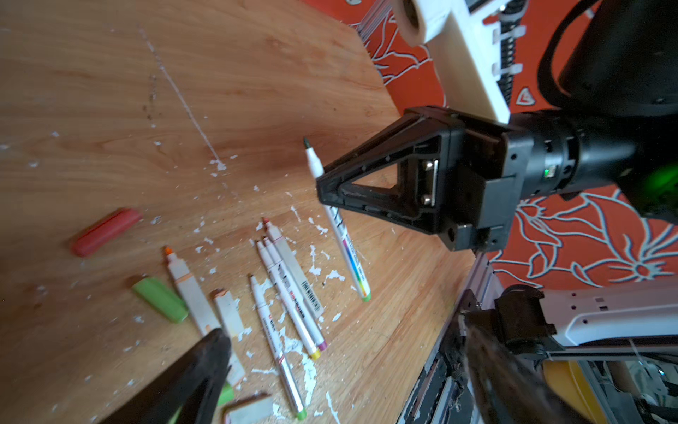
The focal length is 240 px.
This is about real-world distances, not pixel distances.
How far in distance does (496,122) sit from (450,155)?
0.027 meters

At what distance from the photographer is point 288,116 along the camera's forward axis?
1.222 feet

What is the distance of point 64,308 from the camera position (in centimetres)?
15.8

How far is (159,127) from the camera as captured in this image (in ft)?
0.787

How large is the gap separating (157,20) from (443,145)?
0.365 meters

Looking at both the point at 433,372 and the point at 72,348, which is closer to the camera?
the point at 72,348

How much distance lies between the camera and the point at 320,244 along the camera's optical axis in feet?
1.039

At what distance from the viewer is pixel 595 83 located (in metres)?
0.128

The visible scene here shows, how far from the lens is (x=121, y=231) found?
0.187 m

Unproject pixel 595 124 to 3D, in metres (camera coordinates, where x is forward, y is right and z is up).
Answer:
(0.141, 0.150, 0.044)

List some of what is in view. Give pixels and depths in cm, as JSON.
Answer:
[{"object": "white pen", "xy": [345, 242], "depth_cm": 17.3}]

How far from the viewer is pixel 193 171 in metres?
0.246

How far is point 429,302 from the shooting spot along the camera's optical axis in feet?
1.398

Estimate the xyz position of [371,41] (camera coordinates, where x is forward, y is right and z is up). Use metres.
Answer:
(0.769, 0.087, 0.489)

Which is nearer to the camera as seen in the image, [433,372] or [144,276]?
[144,276]

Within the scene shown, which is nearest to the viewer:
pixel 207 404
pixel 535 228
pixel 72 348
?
pixel 207 404

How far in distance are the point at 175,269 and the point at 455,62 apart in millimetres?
245

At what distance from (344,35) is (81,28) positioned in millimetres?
548
